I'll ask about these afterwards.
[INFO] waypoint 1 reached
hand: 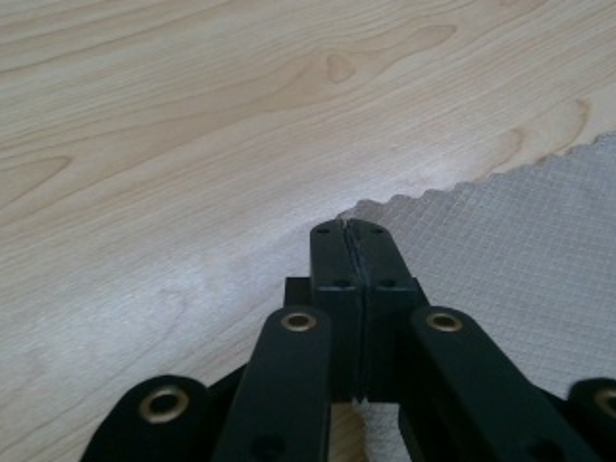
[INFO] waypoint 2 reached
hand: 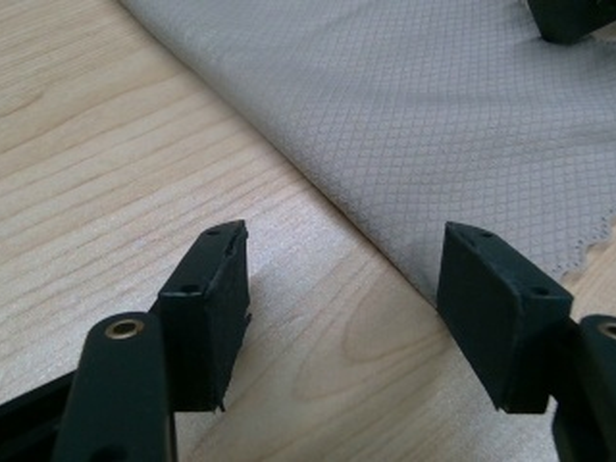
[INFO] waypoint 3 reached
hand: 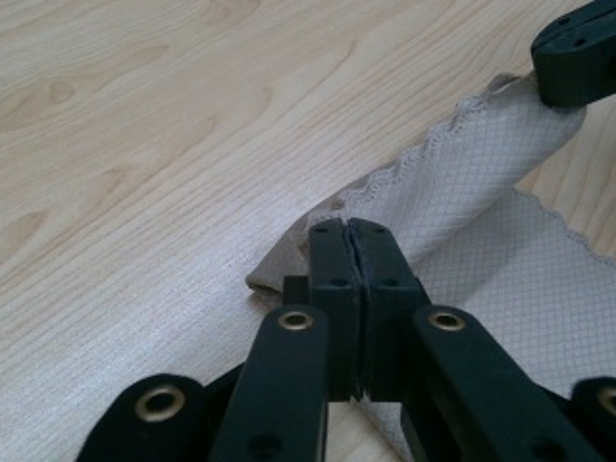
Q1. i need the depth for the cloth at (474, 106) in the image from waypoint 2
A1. 13.0 cm

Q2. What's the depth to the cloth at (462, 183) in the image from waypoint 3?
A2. 11.9 cm

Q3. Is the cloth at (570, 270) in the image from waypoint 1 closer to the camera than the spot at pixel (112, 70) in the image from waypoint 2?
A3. yes

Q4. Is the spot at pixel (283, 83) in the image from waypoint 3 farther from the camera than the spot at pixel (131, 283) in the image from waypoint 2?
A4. yes

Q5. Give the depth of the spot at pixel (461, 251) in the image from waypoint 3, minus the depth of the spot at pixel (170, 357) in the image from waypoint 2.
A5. 10.2 cm

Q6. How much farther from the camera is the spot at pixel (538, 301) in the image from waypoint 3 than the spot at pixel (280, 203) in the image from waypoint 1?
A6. 2.5 cm

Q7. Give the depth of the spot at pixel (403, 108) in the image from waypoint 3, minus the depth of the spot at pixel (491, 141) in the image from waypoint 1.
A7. 5.8 cm

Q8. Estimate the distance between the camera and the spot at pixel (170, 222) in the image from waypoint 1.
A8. 13.4 cm

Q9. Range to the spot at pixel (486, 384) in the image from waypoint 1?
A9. 5.9 cm

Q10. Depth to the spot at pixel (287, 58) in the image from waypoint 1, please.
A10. 16.8 cm

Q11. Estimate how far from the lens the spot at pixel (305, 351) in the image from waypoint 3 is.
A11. 6.4 cm

